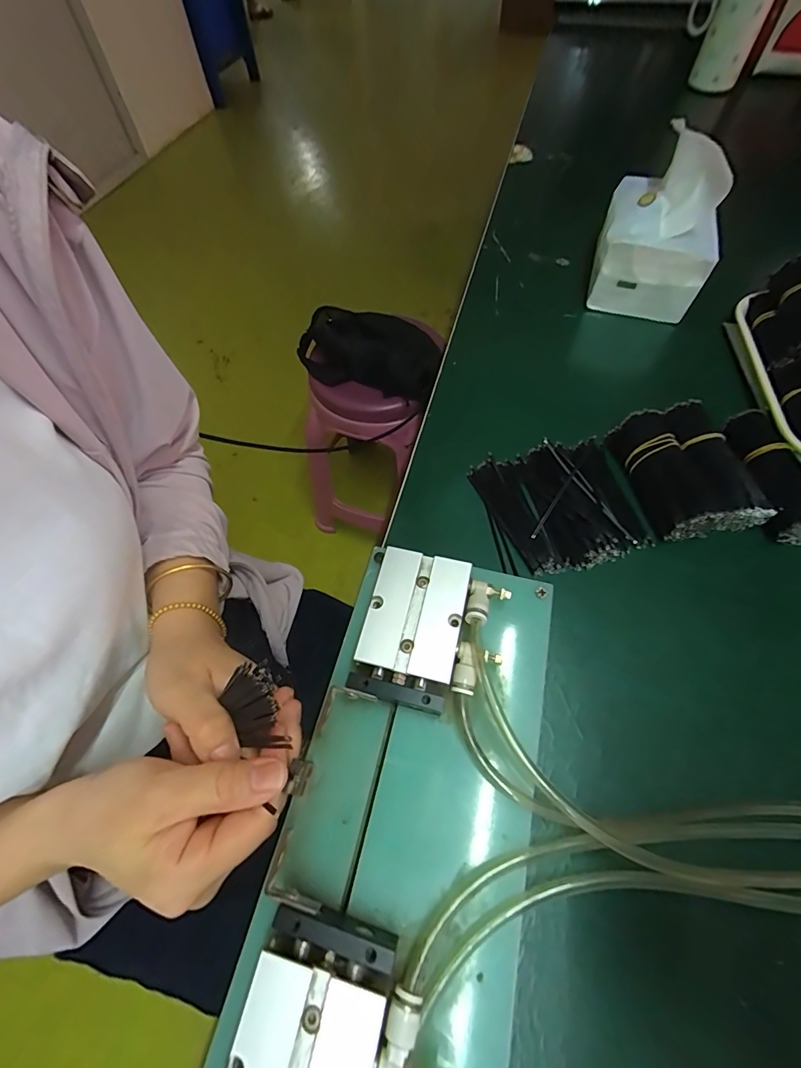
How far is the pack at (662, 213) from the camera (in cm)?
42.6
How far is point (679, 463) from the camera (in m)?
0.301
